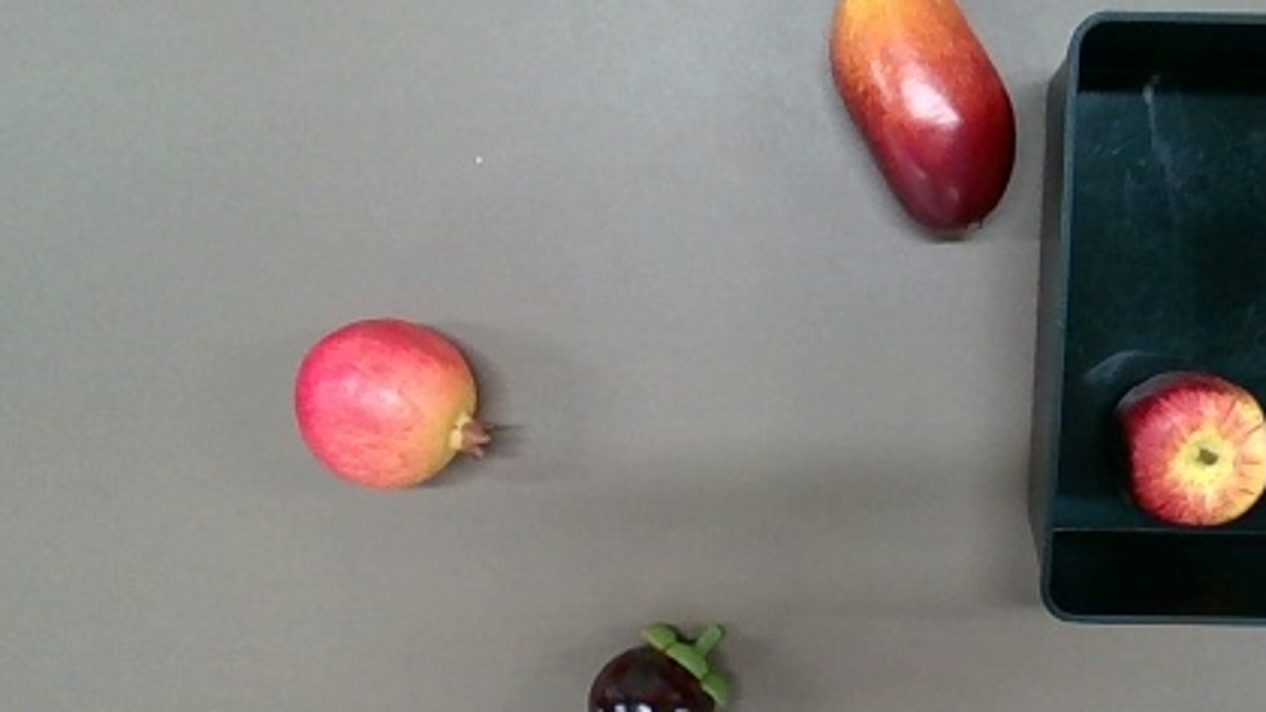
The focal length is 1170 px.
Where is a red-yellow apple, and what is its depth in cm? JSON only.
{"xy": [1195, 423], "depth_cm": 50.4}
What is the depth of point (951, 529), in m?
0.58
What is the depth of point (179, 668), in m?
0.60
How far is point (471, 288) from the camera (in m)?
0.56
